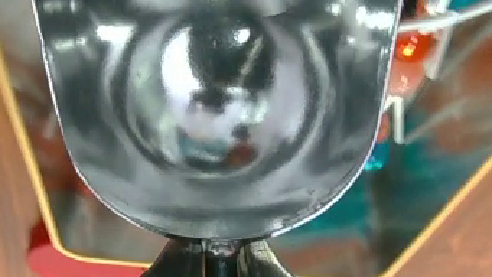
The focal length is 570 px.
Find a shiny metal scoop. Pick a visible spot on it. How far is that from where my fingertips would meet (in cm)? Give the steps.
Where the fingertips would meet: pixel (222, 233), depth ≈ 14.9 cm
Shiny metal scoop: pixel (218, 15), depth ≈ 10.6 cm
Forward = object depth - fingertip depth = 10.6 - 14.9 = -4.3 cm
Right of the fingertips ≈ 0.0 cm
Down from the fingertips ≈ -4.6 cm
Distance = √(forward² + right² + down²) = √((-4.3)² + 0.0² + (-4.6)²) = 6.3 cm
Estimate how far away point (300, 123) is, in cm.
11.3
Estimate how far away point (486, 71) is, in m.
0.151
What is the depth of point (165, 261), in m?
0.115
